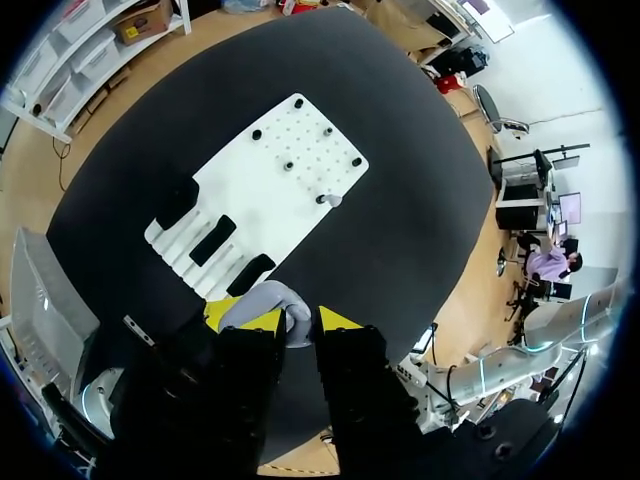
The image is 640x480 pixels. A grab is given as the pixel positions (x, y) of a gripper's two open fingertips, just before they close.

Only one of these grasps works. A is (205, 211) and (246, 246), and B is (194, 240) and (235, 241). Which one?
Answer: A

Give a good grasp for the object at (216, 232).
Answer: [[202, 228], [226, 253]]

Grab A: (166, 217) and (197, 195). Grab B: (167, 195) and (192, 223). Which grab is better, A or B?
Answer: B

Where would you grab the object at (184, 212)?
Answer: [[170, 192], [194, 220]]

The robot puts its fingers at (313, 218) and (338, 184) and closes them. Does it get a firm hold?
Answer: Yes

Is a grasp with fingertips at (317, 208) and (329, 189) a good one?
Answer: Yes

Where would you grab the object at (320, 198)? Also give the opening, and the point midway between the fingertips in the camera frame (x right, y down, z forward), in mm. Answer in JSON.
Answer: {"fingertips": [[322, 216], [328, 189]], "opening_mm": 36, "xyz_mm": [23, -40, 272]}

